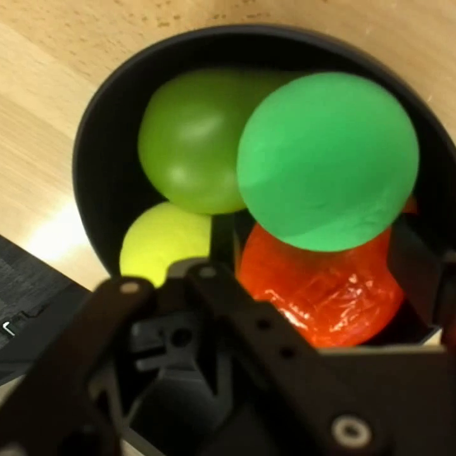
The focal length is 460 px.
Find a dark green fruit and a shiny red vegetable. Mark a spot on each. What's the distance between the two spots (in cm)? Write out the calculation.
Dark green fruit: pixel (193, 145), depth: about 17.3 cm
Shiny red vegetable: pixel (320, 289), depth: about 19.1 cm
Gap across the image: about 7.5 cm
Depth gap = 19.1 - 17.3 = 1.8 cm
Total distance = sqrt(gap across the image^2 + depth gap^2) = sqrt(7.5^2 + 1.8^2) = 7.7 cm
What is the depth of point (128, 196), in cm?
21.7
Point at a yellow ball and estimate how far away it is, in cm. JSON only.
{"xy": [162, 244], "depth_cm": 19.4}
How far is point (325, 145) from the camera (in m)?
0.141
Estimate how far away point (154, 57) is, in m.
0.161
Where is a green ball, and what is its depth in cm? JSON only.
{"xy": [326, 159], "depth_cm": 14.1}
